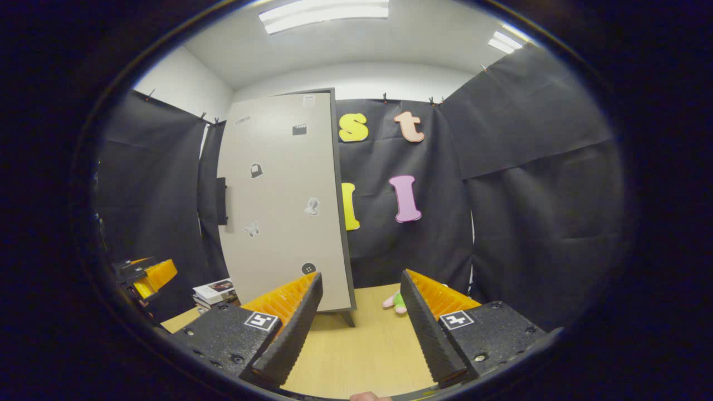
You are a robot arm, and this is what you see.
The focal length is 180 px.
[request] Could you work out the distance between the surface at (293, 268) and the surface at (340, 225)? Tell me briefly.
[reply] Approximately 19.9 centimeters.
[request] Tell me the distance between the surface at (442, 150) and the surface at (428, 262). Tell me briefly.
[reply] Estimated: 81.9 centimeters.
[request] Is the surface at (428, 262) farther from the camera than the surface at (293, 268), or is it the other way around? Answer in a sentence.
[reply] The surface at (428, 262) is further away.
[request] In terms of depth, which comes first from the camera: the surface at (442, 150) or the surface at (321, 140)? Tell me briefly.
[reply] The surface at (321, 140), by the look of it.
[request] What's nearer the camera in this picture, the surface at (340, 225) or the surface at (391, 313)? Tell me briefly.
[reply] Going with the surface at (340, 225).
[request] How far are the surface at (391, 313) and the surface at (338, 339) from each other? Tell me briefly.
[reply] Straight line: 26.5 centimeters.
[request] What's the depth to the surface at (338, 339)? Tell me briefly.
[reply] Roughly 46.1 centimeters from the viewpoint.
